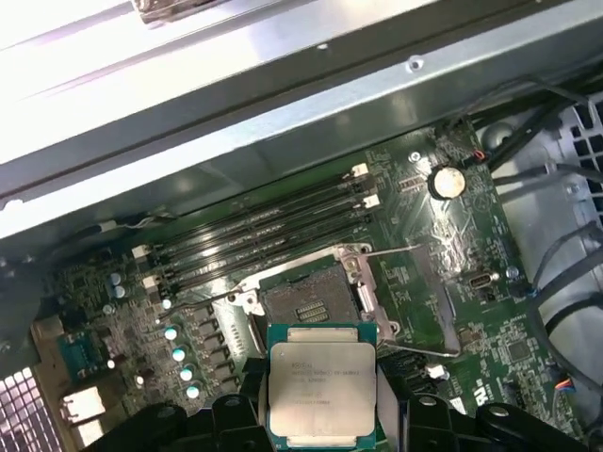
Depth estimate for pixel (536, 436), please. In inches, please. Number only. 4
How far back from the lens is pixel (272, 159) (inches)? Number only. 7
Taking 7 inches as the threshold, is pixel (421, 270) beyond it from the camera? Yes
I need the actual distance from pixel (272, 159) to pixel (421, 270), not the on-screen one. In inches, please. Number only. 5
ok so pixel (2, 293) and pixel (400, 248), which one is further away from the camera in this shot pixel (400, 248)
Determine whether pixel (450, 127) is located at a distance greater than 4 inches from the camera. Yes
